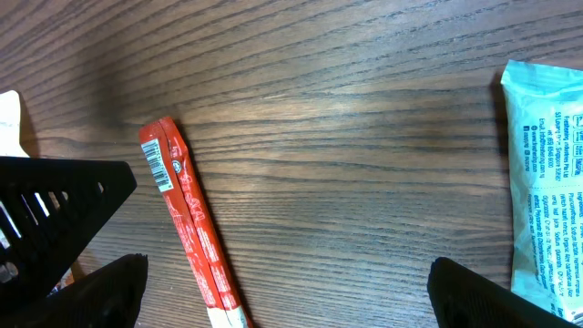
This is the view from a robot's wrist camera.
Q1. If a robot asked for the item further left, in the camera's view, chose wrongly, which did it take, the packet near [543, 87] or the orange wrapper?
A1. The packet.

Q2. If the arm is centered on the packet near [543, 87] and needs to be centered on the orange wrapper, does it move right or left in the camera view?
A2. Left.

